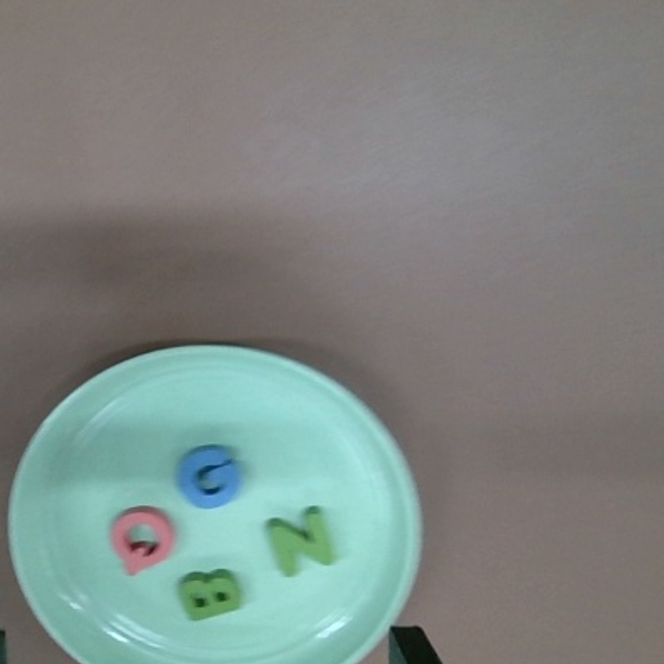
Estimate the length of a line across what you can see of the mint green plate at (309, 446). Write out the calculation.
True size ≈ 19.7 cm
Edge pixels: (10, 527), (419, 527)
Size in pixels = 419 − 10 = 409 px
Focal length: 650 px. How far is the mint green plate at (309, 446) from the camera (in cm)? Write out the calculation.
Distance from the camera = focal length × true size ÷ size in pixels = 650 × 19.7 ÷ 409 = 31.3 cm
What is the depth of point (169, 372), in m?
0.306
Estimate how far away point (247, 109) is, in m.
0.281
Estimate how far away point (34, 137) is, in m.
0.287
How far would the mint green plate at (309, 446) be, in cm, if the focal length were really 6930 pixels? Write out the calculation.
Distance from the camera = focal length × true size ÷ size in pixels = 6930 × 19.7 ÷ 409 = 333.8 cm
